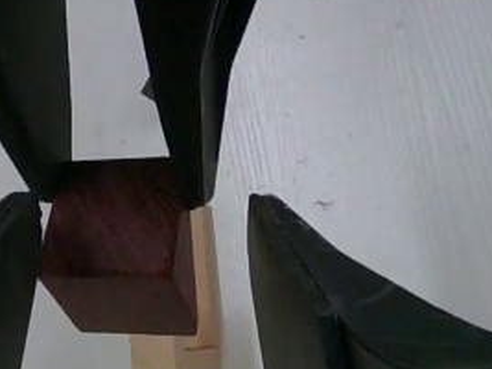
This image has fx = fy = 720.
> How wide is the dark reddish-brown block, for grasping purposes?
1.2 inches
